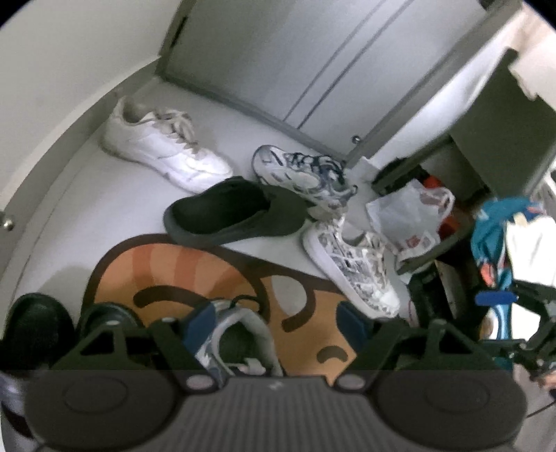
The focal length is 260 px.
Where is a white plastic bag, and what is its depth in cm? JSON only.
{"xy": [410, 215], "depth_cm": 66.2}
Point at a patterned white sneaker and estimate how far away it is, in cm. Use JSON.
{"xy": [317, 178], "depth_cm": 53.4}
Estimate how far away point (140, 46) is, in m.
0.394
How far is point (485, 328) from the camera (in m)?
0.358
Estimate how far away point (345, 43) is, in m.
0.525
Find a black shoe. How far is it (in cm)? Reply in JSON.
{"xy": [236, 209], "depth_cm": 42.7}
